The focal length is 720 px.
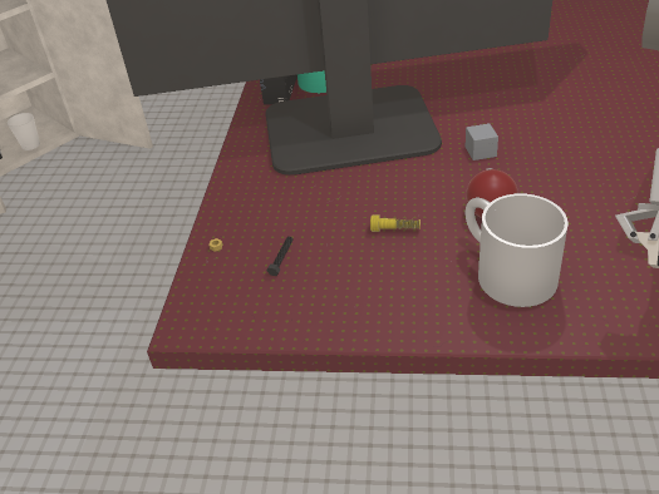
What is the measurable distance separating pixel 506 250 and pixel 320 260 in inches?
8.23

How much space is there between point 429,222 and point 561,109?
297mm

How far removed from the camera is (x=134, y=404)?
143.8cm

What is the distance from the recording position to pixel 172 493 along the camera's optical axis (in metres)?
1.291

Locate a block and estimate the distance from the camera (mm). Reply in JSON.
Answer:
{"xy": [481, 142], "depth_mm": 877}

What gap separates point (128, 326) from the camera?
1593mm

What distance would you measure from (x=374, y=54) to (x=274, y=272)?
0.319 meters

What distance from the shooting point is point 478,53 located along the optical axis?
1.099 meters

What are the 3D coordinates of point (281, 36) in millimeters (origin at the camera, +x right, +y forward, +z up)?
(-58, 861, 254)

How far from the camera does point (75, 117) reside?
2.139 m

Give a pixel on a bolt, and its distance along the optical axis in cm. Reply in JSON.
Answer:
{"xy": [392, 223], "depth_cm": 79.8}

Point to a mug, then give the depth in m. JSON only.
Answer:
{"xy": [517, 263], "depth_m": 0.673}

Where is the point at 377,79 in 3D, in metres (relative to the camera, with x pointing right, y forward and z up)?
(0.071, 1.063, 0.250)

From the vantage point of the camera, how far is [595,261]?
0.747m

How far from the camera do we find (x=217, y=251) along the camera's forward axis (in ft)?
2.650

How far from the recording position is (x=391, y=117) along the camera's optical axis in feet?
3.167
